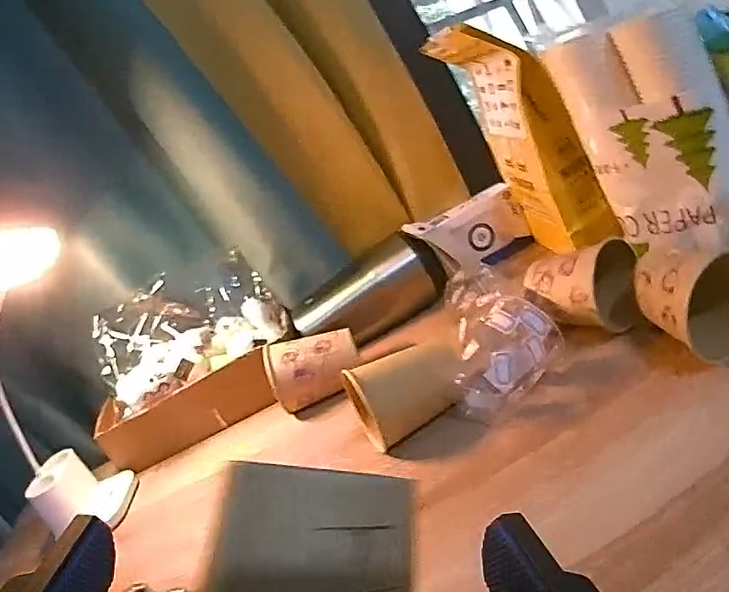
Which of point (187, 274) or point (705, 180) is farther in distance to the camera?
point (187, 274)

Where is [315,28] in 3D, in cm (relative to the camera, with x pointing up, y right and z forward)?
(28.5, -4.3, 51.6)

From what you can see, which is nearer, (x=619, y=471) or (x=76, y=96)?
(x=619, y=471)

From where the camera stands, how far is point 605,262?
0.371 metres

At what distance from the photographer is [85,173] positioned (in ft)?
1.860

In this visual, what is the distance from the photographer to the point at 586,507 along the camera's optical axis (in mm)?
262

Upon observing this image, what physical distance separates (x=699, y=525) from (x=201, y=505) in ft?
1.321

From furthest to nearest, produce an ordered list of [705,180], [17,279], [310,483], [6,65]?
[6,65], [17,279], [705,180], [310,483]

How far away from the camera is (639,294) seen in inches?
13.78

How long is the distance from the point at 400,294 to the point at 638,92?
321 mm

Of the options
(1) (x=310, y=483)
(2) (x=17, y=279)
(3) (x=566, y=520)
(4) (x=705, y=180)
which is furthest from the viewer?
(2) (x=17, y=279)

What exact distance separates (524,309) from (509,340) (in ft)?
0.085

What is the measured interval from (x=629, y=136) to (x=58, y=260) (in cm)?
60.6

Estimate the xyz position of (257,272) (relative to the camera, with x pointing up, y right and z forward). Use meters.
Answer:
(0.029, -0.124, 0.620)

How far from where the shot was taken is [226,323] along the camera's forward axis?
603 millimetres

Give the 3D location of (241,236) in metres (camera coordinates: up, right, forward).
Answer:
(0.070, -0.137, 0.596)

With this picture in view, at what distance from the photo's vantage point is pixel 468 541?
28.2 centimetres

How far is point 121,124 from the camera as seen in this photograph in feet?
1.931

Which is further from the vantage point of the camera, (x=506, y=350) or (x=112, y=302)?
(x=112, y=302)

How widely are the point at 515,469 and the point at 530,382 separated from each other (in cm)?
7.0

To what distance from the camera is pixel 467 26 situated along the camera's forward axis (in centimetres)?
42.0

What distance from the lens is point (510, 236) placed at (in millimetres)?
615

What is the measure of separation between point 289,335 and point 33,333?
1.076 feet
